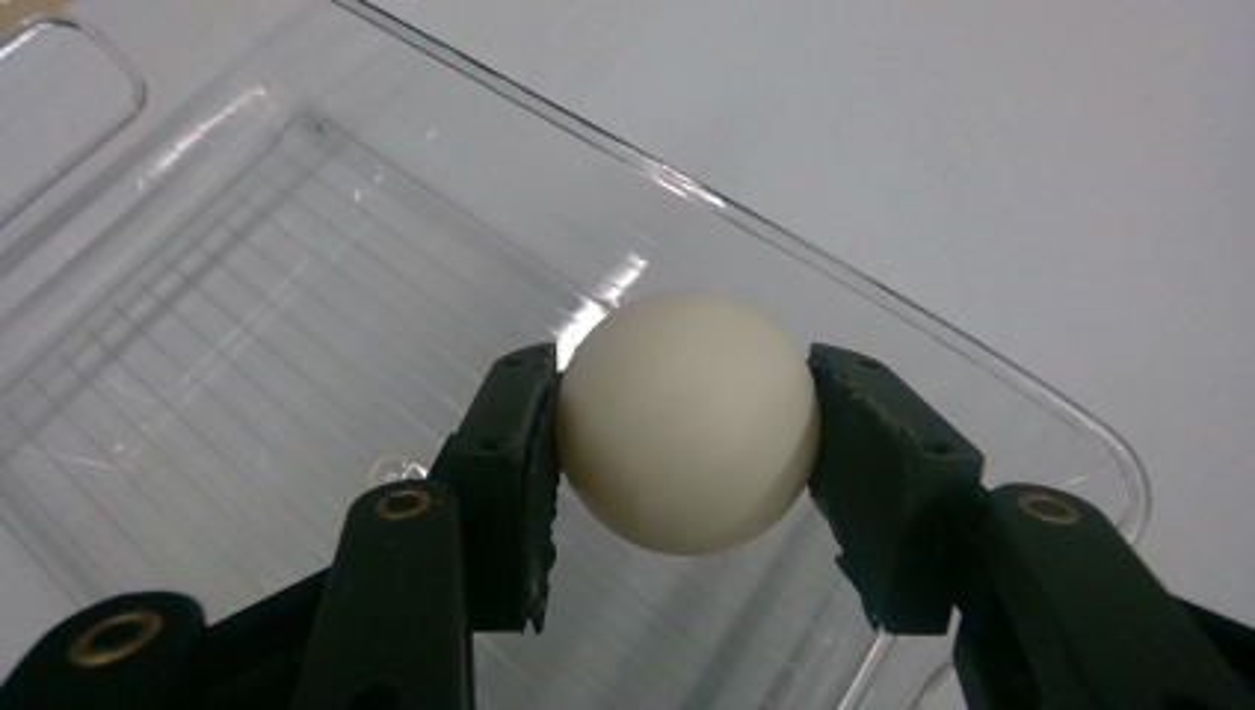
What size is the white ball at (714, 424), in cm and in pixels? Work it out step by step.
Actual size ≈ 3.7 cm
Opposite edges: (557, 424), (818, 424)
Size in the image = 818 − 557 = 261 px
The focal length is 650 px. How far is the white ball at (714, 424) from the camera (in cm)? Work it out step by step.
Depth = focal length × actual size ÷ size in the image = 650 × 3.7 ÷ 261 = 9.2 cm
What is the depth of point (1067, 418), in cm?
18.1
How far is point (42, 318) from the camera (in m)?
0.21
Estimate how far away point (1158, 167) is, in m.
0.21
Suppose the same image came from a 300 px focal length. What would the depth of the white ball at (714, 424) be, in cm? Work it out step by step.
Depth = focal length × actual size ÷ size in the image = 300 × 3.7 ÷ 261 = 4.3 cm
